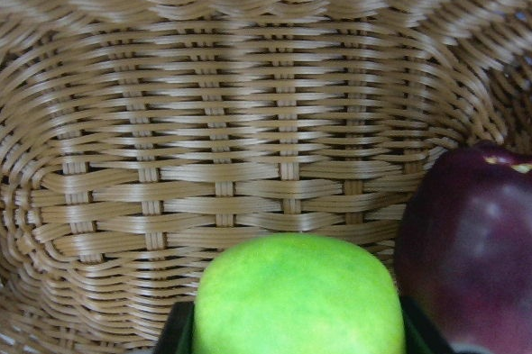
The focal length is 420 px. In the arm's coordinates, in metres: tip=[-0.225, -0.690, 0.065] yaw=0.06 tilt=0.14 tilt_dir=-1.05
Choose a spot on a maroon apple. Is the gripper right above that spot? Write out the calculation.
Maroon apple: at (472, 240)
Going straight down, the gripper lands at: (279, 260)
Error right in the picture: about 0.064 m
Error up in the picture: about 0.031 m
Picture right, in the arm's axes = (cos(yaw), sin(yaw)) = (cos(0.06), sin(0.06)) = (0.998, 0.060)
Picture up, in the arm's axes = (-sin(yaw), cos(yaw)) = (-0.060, 0.998)
Move = error right * picture right + error up * picture up = 0.064 * (0.998, 0.060) + 0.031 * (-0.060, 0.998) = (0.062, 0.035) m
New position = tip + move = (-0.225, -0.690) + (0.062, 0.035) = (-0.163, -0.655) m
Length of the move = sqrt(0.062^2 + 0.035^2) = 0.071 m
Lined up (within 0.02 m)? 0.071 >= 0.02, so no
